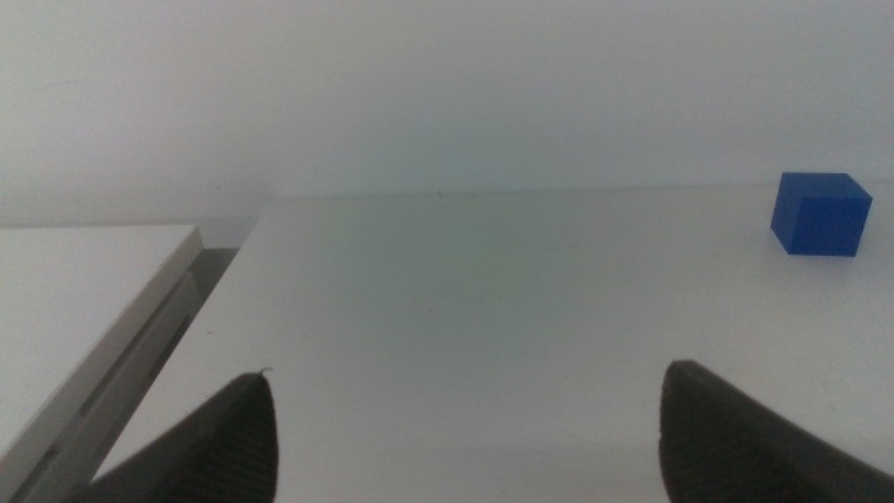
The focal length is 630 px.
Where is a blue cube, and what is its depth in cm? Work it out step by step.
Pixel: (820, 214)
Edge pixels: (819, 256), (823, 174)
Size in the image = sqrt((823 - 819)**2 + (256 - 174)**2) = 82 px
Real size ~ 6.6 cm
Distance from the camera = focal length * real size / size in the image = 630 * 6.6 / 82 = 50.7 cm
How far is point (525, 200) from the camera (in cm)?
61.4
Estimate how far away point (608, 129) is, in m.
0.60
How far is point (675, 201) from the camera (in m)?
0.59
